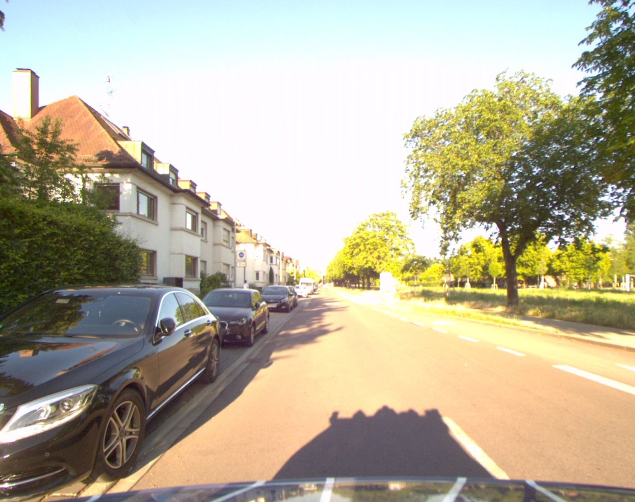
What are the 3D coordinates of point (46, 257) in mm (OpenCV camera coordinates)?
(-5701, 162, 8457)

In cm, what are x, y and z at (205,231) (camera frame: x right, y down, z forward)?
(-867, -143, 3116)

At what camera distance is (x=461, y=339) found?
10578 mm

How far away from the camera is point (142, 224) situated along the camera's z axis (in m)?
20.2

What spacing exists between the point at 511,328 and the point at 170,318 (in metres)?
10.8

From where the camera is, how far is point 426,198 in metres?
18.0

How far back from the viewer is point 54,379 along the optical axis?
301cm

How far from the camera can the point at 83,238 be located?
9767 millimetres

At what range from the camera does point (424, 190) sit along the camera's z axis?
1890 centimetres

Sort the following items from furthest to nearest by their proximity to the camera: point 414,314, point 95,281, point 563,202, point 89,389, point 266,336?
point 414,314 → point 563,202 → point 266,336 → point 95,281 → point 89,389

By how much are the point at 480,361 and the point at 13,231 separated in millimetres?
9450

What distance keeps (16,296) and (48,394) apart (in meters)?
6.29

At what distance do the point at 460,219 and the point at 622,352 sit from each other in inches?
450

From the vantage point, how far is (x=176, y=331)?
476 centimetres

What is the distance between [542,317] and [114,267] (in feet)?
48.7

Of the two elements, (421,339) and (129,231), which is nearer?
(421,339)

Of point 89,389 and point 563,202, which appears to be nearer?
point 89,389

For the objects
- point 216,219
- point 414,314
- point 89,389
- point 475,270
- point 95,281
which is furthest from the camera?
point 475,270

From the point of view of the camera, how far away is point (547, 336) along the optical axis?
10096mm

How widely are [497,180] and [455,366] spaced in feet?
39.0

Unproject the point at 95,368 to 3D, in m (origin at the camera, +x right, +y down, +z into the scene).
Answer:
(-1.86, 1.00, 3.28)

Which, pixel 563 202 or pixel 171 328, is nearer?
pixel 171 328

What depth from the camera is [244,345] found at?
904 cm
